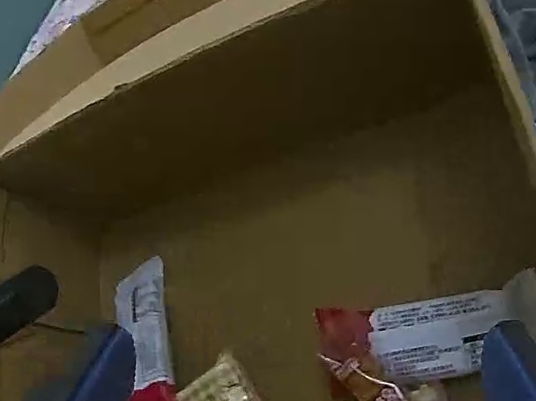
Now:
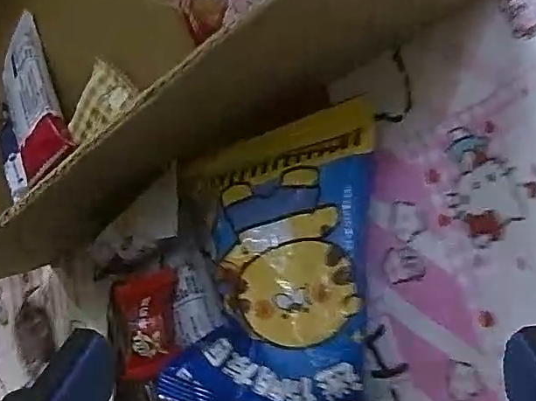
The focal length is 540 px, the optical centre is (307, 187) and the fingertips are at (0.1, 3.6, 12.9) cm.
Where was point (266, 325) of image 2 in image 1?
out of view
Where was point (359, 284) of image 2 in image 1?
out of view
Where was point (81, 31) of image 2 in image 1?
[212, 309]
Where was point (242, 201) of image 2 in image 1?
out of view
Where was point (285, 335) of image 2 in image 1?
out of view
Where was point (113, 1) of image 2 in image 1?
[255, 302]
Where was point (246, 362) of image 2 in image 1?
out of view
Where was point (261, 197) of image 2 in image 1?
out of view
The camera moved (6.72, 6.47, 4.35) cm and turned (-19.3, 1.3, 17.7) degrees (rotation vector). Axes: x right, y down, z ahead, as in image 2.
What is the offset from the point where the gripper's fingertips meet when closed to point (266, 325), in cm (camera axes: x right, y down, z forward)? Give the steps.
Same point in image 1: out of view, so can't triangulate
Depth by eye ≈ 16.1 cm
Right of the camera = (x − centre x) × depth / focal length = (266 − 307) × 16.1 / 540 = -1.2 cm
Down from the camera = (y − centre y) × depth / focal length = (325 − 187) × 16.1 / 540 = 4.1 cm
From the fingertips = (right, down, depth) − fingertips = (-1.2, 4.1, 16.1) − (0.1, 3.6, 12.9) = (-1.3, 0.5, 3.2) cm
Between the fingers? no
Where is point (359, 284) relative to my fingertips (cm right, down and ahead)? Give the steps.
Same point in image 1: out of view, so can't triangulate
Depth by eye ≈ 16.3 cm
Right of the camera = (x − centre x) × depth / focal length = (359 − 307) × 16.3 / 540 = 1.6 cm
Down from the camera = (y − centre y) × depth / focal length = (284 − 187) × 16.3 / 540 = 2.9 cm
From the fingertips = (right, down, depth) − fingertips = (1.6, 2.9, 16.3) − (0.1, 3.6, 12.9) = (1.5, -0.7, 3.4) cm
Between the fingers? no
